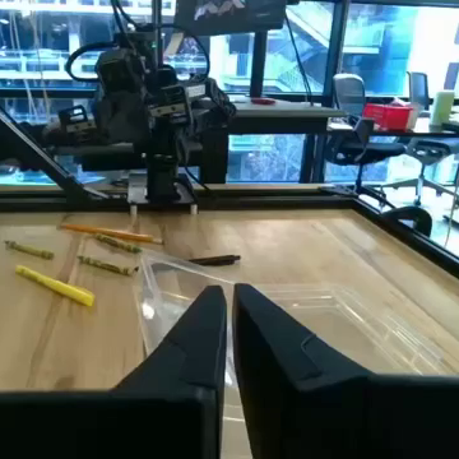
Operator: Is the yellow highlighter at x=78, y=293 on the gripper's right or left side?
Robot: left
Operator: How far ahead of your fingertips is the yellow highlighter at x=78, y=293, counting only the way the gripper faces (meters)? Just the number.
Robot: 0.310
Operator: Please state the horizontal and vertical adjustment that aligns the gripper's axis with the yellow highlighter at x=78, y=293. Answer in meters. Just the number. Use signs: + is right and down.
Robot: (-0.130, 0.168)
